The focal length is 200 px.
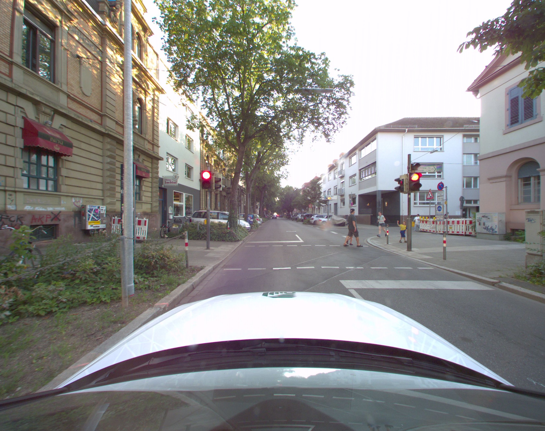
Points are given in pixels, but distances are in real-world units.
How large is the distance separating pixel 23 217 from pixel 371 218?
26575 millimetres

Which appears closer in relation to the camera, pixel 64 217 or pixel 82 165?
pixel 64 217

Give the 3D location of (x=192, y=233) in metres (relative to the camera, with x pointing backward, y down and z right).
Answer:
(-10.91, 1.03, -4.46)

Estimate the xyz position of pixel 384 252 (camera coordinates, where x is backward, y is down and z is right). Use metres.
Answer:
(-8.16, 1.51, 4.30)

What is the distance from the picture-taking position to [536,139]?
911 cm

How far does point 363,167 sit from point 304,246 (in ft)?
70.8

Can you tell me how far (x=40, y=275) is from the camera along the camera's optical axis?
3.49m

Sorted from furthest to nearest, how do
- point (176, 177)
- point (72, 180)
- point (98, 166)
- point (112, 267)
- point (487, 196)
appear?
point (176, 177) > point (487, 196) > point (98, 166) > point (72, 180) > point (112, 267)

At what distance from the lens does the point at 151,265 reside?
4.77 m

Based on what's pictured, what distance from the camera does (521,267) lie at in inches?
205

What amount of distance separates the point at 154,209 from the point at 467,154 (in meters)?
32.2

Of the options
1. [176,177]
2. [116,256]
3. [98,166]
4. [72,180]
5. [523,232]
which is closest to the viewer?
[116,256]

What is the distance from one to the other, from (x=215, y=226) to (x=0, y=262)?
9201 millimetres

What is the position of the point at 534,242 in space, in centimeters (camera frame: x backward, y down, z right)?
(-500, 67, 634)

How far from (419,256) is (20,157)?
45.5 feet

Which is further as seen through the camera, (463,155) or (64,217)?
(463,155)

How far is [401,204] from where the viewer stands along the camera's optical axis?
22636 millimetres

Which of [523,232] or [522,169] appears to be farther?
[522,169]

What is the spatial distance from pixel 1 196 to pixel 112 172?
434cm

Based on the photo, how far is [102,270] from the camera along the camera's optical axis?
408cm

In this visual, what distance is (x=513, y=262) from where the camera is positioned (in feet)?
19.3

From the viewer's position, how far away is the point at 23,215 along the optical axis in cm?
657

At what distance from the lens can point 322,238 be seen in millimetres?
12467
